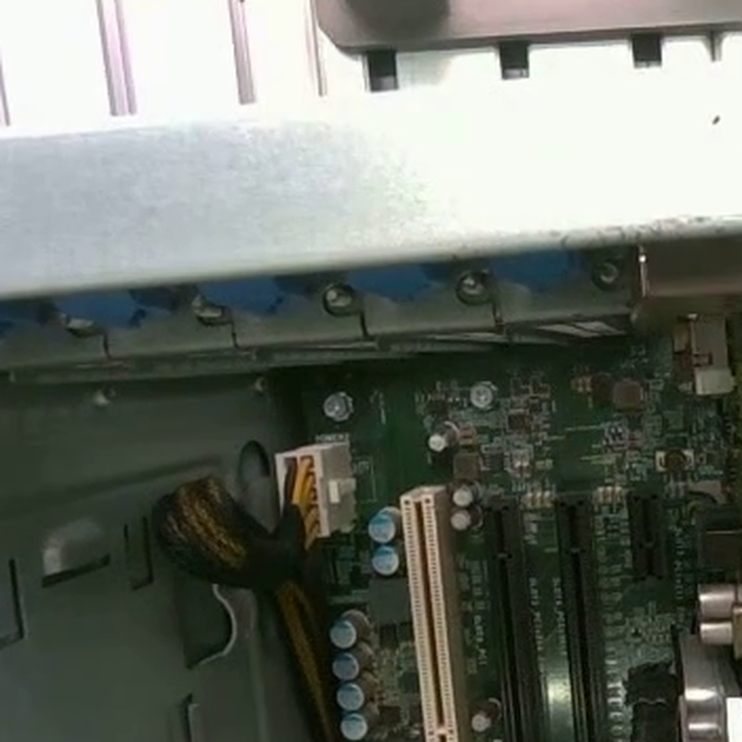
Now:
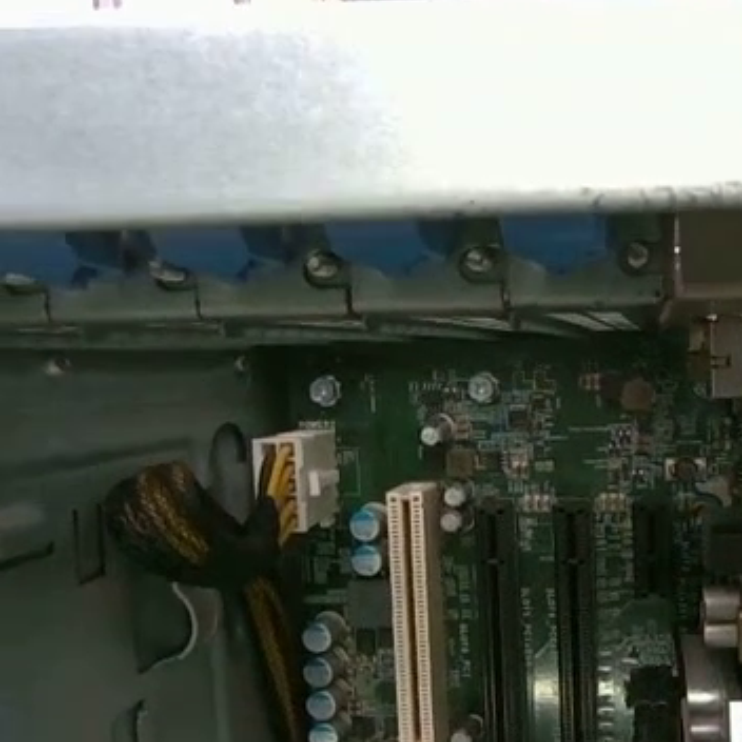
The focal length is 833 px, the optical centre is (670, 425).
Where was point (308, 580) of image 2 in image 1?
[333, 582]
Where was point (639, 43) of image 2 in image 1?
[589, 115]
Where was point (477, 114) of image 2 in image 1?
[465, 178]
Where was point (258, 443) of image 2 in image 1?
[281, 457]
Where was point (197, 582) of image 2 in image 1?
[235, 585]
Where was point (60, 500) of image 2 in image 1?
[112, 516]
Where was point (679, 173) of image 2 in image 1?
[627, 211]
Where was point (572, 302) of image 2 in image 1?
[555, 316]
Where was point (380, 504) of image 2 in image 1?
[395, 508]
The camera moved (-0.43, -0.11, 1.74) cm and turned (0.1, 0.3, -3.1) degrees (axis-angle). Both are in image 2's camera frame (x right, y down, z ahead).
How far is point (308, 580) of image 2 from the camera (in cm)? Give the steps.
Same point in image 1: (333, 582)
Lens distortion: small
Corrected for the turn = (333, 582) rotated by (-0.1, -0.3, 3.1) degrees = (320, 565)
Disparity in y = 565 - 580 = -15 px
Pixels from centre = 565 - 425 = 140 px
Depth = (focal length · move down - pixels from centre · move ahead) / disparity = (833 · (-0.11) - 140 · 1.74) / (-15) = (-91.63 - 243.6) / (-15) = -335.23 / (-15) = 22.3 cm
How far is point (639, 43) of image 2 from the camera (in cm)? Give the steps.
Same point in image 1: (589, 115)
Lens distortion: small
Corrected for the turn = (589, 115) rotated by (-0.1, -0.3, 3.1) degrees = (601, 112)
Disparity in y = 112 - 43 = 69 px
Pixels from centre = 112 - 425 = -313 px
Depth = (focal length · move down - pixels from centre · move ahead) / disparity = (833 · (-0.11) - (-313) · 1.74) / 69 = (-91.63 - (-544.62)) / 69 = 452.99 / 69 = 6.6 cm
